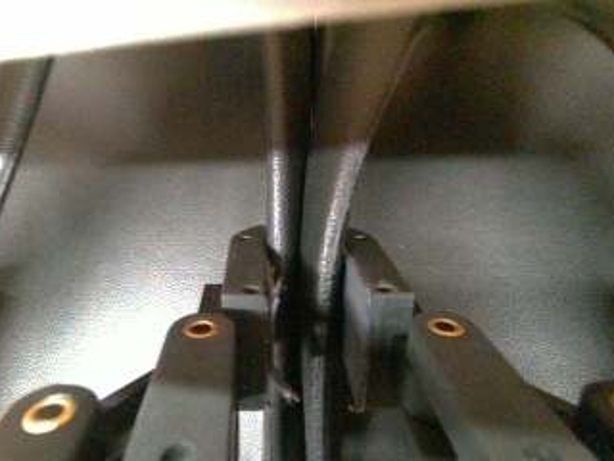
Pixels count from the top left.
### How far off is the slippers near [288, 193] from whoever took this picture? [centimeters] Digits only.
10.2

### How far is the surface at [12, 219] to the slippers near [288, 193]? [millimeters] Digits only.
134

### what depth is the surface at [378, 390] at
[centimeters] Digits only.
8.4

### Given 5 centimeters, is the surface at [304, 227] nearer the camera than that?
No.

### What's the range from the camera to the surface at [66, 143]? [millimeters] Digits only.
166

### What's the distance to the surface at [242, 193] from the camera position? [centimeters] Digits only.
16.0

